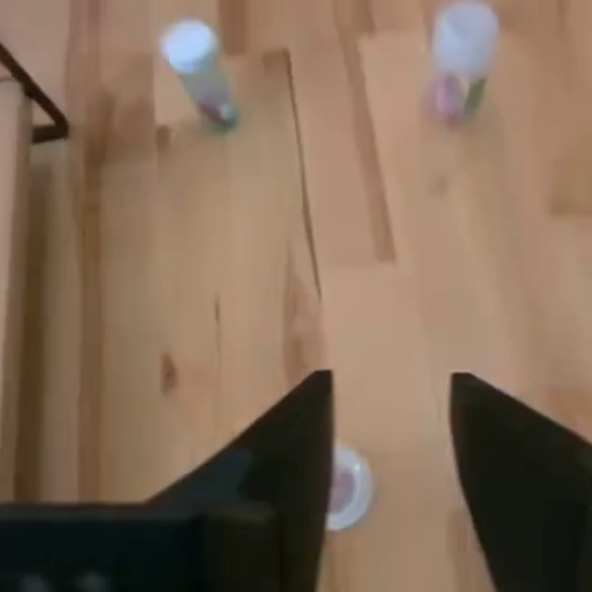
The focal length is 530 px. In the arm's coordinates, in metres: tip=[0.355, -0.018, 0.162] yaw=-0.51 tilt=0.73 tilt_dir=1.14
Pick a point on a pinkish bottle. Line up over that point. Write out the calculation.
Pinkish bottle: pixel (347, 490)
Spot straight below the gripper: (392, 463)
Error right in the picture ~ -0.022 m
Error up in the picture ~ -0.012 m
Picture right, in the arm's axes = (cos(yaw), sin(yaw)) = (cos(-0.51), sin(-0.51)) = (0.873, -0.488)
Picture up, in the arm's axes = (-sin(yaw), cos(yaw)) = (0.488, 0.873)
Move = error right * picture right + error up * picture up = -0.022 * (0.873, -0.488) + (-0.012) * (0.488, 0.873) = (-0.025, 0.000) m
Goal = tip + move = (0.355, -0.018) + (-0.025, 0.000) = (0.330, -0.018) m
Length of the move = sqrt((-0.025)**2 + 0.000**2) = 0.025 m
Lined up before the move (within 0.02 m)? 0.025 >= 0.02, so no
